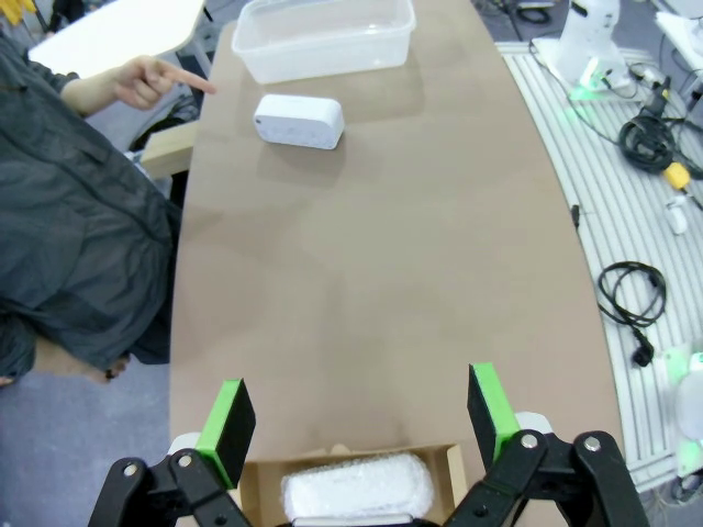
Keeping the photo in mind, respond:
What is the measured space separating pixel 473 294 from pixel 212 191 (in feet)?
1.43

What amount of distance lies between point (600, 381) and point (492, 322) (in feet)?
0.56

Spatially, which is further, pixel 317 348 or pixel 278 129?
pixel 278 129

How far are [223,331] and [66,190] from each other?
314mm

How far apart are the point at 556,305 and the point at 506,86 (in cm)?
41.3

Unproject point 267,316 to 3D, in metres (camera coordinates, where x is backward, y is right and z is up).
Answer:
(-0.526, -0.116, -0.064)

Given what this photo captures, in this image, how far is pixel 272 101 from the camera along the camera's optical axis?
58.5 cm

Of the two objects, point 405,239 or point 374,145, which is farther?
point 374,145

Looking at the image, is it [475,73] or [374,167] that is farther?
[475,73]

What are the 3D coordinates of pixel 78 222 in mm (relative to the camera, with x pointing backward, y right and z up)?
(-484, -402, 69)

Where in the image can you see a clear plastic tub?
(324, 38)

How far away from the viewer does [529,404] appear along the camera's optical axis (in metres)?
0.44

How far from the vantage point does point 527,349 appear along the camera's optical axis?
1.541 feet

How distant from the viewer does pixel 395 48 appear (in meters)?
0.63

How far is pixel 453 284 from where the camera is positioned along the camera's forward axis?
514 mm

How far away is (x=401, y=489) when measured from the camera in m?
0.34

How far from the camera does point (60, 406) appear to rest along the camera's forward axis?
1.44m

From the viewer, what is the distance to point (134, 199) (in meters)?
0.61
